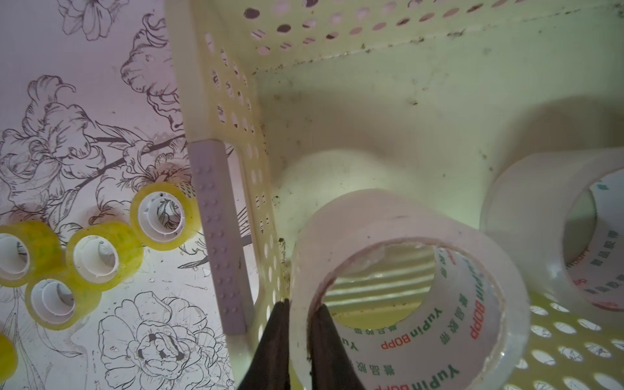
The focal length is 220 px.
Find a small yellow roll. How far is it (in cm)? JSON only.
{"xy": [165, 224], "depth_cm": 17.8}
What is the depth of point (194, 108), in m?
0.089
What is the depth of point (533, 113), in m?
0.157
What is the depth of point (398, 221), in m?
0.080
